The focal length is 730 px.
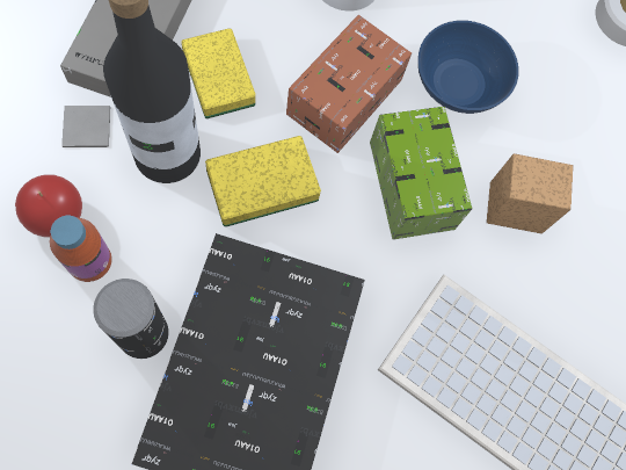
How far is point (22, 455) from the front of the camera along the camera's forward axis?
28.82 inches

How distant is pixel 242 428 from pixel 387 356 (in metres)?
0.170

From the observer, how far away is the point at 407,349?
77.9 cm

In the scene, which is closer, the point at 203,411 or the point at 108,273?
the point at 203,411

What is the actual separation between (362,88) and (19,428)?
507mm

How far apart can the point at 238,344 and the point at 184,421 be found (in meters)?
0.091

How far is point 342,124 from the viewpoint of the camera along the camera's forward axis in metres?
0.804

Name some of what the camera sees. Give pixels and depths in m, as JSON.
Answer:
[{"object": "box", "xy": [347, 82], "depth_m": 0.821}, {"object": "bottle", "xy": [150, 86], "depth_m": 0.644}, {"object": "can", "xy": [131, 318], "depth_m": 0.649}]

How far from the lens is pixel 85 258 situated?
0.724 m

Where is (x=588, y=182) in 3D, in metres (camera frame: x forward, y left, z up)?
(0.878, -0.334, 0.063)

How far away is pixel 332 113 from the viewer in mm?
808

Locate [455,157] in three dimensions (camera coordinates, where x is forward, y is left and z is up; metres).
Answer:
(0.793, -0.155, 0.085)

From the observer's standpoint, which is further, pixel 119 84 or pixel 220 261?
pixel 220 261

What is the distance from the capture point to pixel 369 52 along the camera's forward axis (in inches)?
32.91

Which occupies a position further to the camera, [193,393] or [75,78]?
[75,78]

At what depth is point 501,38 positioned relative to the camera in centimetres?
87.9

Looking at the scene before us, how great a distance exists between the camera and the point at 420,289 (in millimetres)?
819

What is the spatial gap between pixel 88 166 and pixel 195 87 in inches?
6.05
